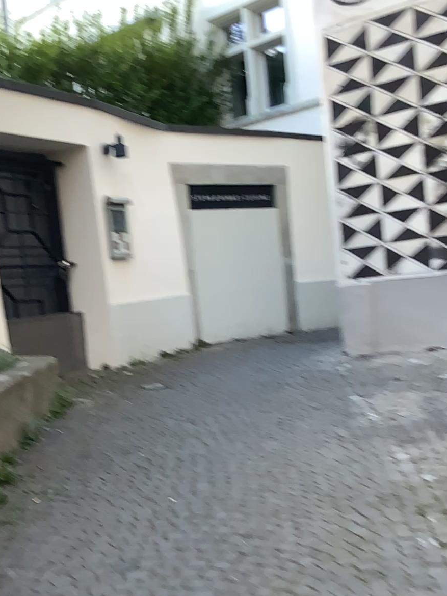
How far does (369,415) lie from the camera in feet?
16.3

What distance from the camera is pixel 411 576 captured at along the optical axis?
8.94 ft

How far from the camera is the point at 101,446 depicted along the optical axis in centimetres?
476

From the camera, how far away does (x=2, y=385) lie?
190 inches

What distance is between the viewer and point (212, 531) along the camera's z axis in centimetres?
322

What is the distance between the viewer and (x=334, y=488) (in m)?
3.69

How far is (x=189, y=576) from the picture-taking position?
2.79 meters

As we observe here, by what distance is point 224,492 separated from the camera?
12.2 feet

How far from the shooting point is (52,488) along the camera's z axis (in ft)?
12.9
